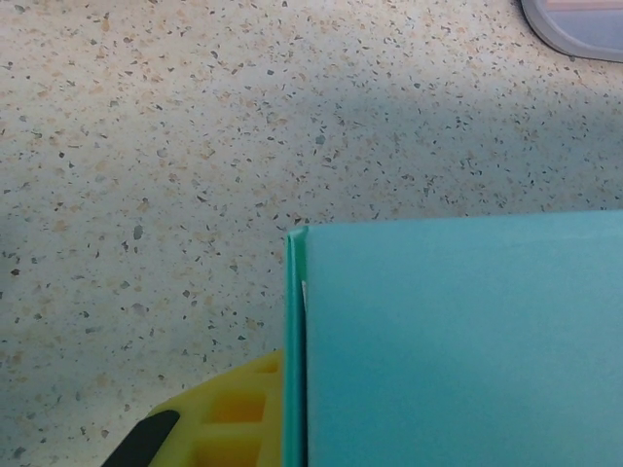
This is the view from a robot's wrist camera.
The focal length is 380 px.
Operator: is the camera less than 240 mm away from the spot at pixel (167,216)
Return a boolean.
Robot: True
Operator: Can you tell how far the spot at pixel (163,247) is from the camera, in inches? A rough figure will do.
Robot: 6 in
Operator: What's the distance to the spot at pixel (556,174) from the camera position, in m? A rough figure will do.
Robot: 0.20 m
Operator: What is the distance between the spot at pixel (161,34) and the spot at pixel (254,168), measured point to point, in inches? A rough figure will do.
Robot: 3 in
